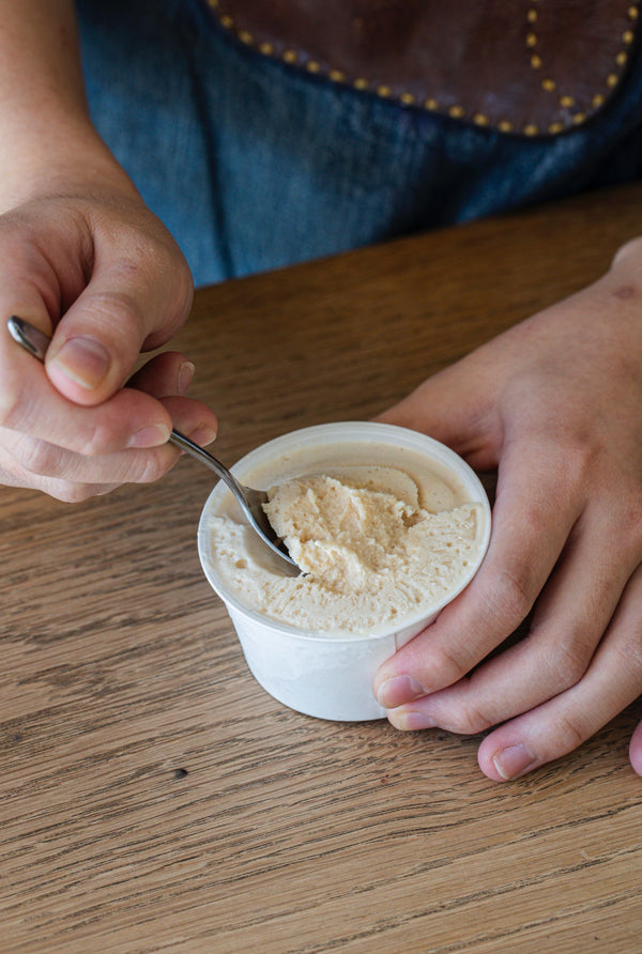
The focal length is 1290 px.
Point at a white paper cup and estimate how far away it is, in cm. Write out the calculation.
Pixel: (311, 652)
Edge pixels: (303, 712), (361, 421)
Size in pixels = √((361 - 303)² + (712 - 421)²) = 297 px
True size ≈ 8.3 cm
Depth = focal length × true size / size in pixels = 1290 × 8.3 / 297 = 36.1 cm
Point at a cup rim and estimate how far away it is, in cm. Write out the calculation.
Pixel: (345, 437)
Edge pixels: (203, 572), (475, 474)
Size in pixels = √((475 - 203)² + (572 - 474)²) = 289 px
True size ≈ 8.9 cm
Depth = focal length × true size / size in pixels = 1290 × 8.9 / 289 = 39.7 cm
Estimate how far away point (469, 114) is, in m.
0.526
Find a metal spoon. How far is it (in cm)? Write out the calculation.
Pixel: (189, 447)
Edge pixels: (12, 317), (299, 569)
Size in pixels = √((299 - 12)² + (569 - 317)²) = 382 px
True size ≈ 11.0 cm
Depth = focal length × true size / size in pixels = 1290 × 11.0 / 382 = 37.1 cm
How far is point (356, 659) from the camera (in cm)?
35.0
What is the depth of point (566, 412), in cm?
39.9
